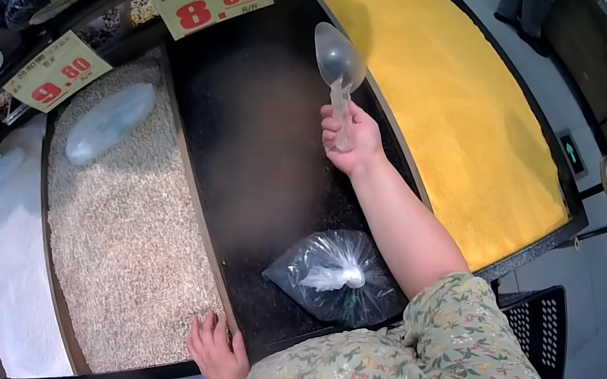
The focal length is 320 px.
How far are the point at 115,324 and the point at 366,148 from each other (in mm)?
570

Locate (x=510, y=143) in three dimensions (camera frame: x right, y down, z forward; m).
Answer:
(0.386, -0.096, 0.490)

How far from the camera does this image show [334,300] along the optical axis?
46.0cm

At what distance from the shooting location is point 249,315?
508mm

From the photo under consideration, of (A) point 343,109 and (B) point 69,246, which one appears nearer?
(A) point 343,109

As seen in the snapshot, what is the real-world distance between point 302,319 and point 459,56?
57.2 cm

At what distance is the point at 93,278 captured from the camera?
528 mm

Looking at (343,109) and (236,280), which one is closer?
(343,109)

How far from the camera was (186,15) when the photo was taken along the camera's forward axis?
1.651 feet

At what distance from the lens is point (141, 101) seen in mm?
581

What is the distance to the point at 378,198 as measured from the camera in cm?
41.3

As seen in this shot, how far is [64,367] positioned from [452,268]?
82.4 cm

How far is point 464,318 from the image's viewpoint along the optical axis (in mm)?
271

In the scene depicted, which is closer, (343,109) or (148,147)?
(343,109)

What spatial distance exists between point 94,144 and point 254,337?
0.506 meters

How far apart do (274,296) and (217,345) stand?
0.127m

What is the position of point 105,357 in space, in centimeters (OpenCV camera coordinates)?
(-43.1, 36.5, 52.3)

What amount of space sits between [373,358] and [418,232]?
0.574 ft

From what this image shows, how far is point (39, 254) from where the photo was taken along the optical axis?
1.807ft

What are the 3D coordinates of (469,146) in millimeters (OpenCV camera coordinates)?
(298, -84, 507)

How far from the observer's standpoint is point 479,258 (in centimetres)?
52.7
